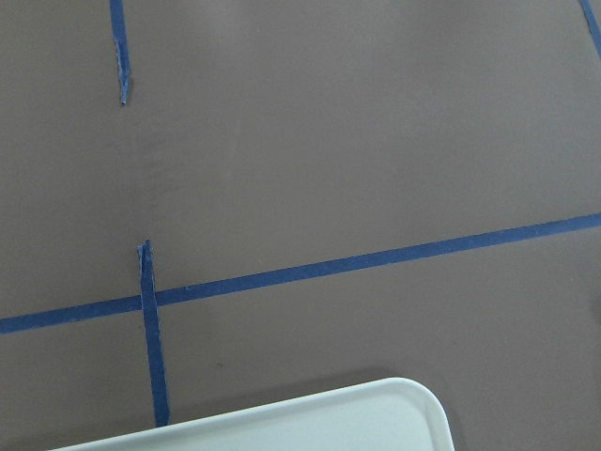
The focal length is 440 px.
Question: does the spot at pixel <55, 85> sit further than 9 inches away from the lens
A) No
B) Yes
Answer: B) Yes

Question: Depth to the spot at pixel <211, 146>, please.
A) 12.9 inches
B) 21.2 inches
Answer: A) 12.9 inches

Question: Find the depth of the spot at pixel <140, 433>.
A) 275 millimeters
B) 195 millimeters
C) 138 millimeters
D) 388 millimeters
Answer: A) 275 millimeters

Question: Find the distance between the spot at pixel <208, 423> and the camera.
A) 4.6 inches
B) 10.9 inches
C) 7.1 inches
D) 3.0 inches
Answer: B) 10.9 inches

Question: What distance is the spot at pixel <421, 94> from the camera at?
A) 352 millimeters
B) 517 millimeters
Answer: A) 352 millimeters

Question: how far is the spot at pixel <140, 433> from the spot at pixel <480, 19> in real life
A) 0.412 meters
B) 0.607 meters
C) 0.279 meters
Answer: A) 0.412 meters

